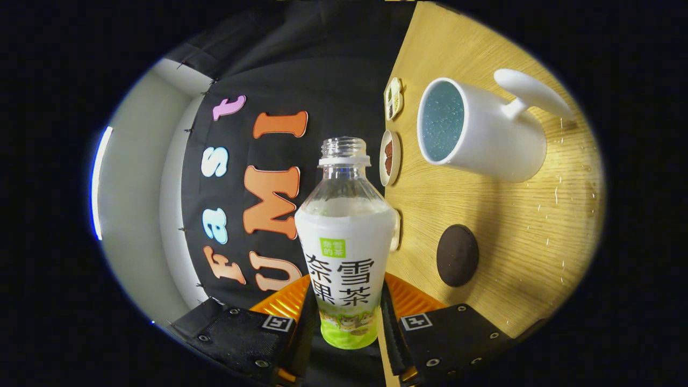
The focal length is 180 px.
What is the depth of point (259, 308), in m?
0.079
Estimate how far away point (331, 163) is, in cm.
9.1
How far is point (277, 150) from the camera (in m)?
0.721
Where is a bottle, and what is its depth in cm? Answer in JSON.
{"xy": [345, 218], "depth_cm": 8.1}
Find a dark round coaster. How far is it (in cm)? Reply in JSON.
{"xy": [457, 246], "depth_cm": 19.0}
